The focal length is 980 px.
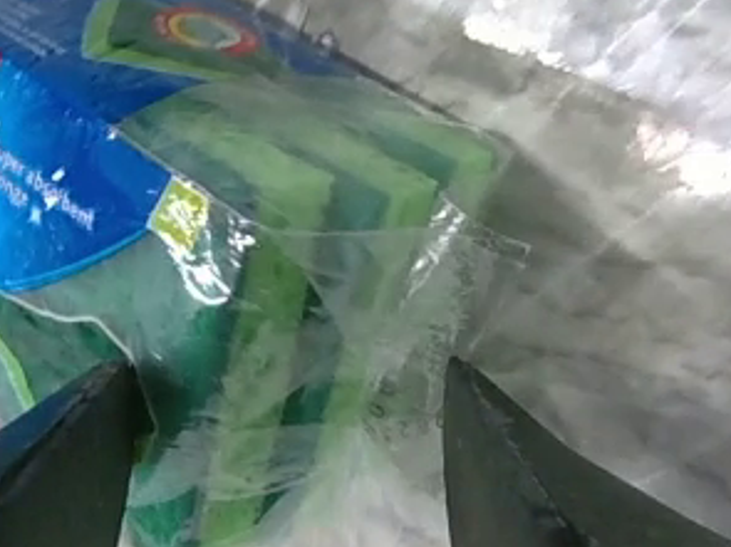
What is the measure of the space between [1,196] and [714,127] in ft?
0.37

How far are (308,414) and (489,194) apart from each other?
4.9 cm

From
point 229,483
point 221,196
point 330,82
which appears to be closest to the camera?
point 221,196

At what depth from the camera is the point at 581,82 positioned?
156 mm

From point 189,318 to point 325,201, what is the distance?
0.03m

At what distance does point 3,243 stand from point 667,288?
108 millimetres

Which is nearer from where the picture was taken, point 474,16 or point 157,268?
point 157,268

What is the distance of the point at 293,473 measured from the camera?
0.536 ft

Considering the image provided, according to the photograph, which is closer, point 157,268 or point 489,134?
point 157,268

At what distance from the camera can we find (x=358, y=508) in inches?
8.33

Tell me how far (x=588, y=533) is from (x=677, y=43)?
0.288ft

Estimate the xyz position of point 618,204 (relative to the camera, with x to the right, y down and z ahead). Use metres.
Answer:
(0.040, -0.011, 0.157)

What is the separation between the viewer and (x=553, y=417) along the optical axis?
0.17 meters

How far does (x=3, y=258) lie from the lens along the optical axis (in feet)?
0.53

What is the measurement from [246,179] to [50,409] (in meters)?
0.04

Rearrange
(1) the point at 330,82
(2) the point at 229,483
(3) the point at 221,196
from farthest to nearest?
(1) the point at 330,82 > (2) the point at 229,483 > (3) the point at 221,196

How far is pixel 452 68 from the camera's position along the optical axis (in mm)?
172

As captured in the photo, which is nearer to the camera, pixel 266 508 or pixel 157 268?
pixel 157 268

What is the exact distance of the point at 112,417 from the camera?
0.13 meters

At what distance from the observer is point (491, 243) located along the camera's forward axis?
17.4 cm

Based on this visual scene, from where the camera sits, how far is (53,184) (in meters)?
0.15

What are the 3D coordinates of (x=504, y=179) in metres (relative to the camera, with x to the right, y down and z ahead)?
(0.024, -0.016, 0.170)

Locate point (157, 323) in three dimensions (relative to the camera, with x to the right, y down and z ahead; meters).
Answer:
(-0.030, 0.007, 0.141)
